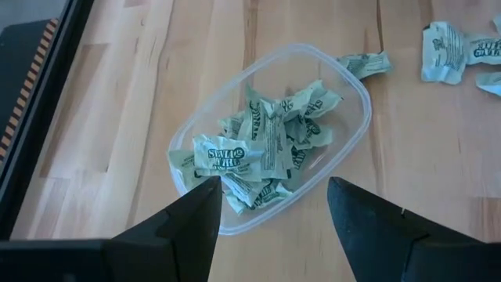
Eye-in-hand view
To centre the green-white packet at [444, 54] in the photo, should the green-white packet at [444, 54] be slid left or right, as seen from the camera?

left

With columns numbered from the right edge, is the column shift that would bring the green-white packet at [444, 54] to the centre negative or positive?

positive

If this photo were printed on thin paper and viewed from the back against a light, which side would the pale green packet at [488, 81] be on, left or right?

left

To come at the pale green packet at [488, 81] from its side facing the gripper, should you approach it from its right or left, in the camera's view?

left

